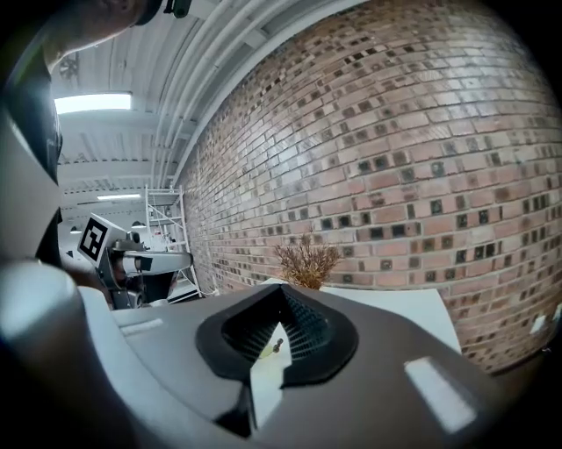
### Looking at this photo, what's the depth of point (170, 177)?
261.1 cm

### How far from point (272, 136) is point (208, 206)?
98.8 cm

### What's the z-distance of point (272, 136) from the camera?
66.3 cm

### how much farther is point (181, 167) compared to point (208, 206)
82.5 cm

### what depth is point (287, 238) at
67.1 cm

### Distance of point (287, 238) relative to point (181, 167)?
268.4 cm

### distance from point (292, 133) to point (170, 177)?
351.0 cm

